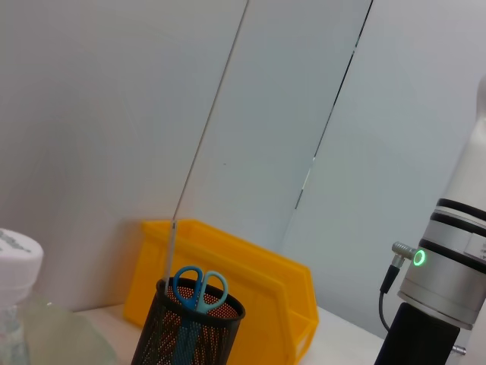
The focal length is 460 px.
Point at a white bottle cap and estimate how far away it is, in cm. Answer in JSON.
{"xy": [20, 254], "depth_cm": 16.2}
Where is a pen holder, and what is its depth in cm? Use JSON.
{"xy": [179, 334], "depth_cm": 37.3}
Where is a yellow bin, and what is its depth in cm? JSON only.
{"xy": [270, 284], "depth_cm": 48.1}
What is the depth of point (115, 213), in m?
0.53
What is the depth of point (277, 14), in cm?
66.3
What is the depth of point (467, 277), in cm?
37.3
